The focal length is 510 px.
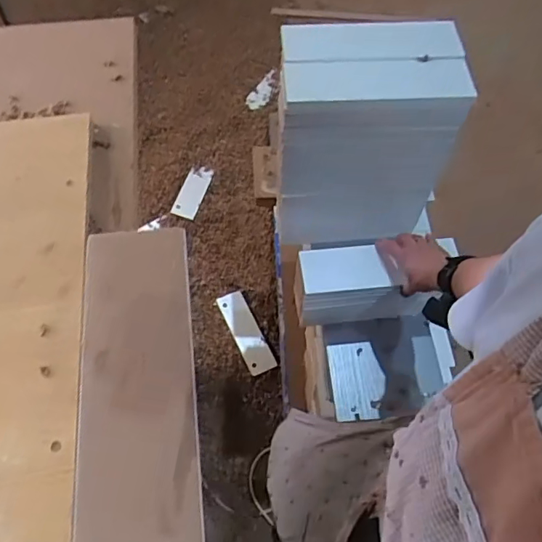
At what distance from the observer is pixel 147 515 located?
1.288 feet

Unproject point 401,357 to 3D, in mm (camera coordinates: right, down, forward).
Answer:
(242, 160, 948)

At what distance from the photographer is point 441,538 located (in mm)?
281

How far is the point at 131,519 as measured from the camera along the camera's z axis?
15.33 inches

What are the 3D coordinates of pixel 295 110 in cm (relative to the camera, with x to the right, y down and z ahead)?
(3.5, -23.1, 73.5)

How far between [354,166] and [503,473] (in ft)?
2.239

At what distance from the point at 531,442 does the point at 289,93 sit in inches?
26.03

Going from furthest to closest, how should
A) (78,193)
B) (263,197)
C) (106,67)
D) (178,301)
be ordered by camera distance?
(263,197) > (106,67) > (78,193) > (178,301)

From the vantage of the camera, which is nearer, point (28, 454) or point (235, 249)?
point (28, 454)

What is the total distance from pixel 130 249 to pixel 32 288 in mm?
98

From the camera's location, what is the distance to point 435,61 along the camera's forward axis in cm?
79.8

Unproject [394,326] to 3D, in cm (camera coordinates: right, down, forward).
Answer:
(23.4, 10.5, 97.0)

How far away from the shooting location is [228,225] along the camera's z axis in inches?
73.54

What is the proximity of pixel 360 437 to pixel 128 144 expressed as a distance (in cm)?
45.1

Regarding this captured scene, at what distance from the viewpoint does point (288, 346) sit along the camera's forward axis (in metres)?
1.482

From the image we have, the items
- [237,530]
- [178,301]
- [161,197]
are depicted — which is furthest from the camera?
[161,197]

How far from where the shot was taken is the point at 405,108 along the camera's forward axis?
0.772 m

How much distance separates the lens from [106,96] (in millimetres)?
651

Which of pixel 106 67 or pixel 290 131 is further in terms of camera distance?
pixel 290 131

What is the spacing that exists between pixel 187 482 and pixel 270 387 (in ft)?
3.870

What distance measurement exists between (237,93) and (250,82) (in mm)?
166

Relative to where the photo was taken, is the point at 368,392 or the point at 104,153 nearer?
the point at 104,153

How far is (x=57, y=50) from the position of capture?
67.0cm
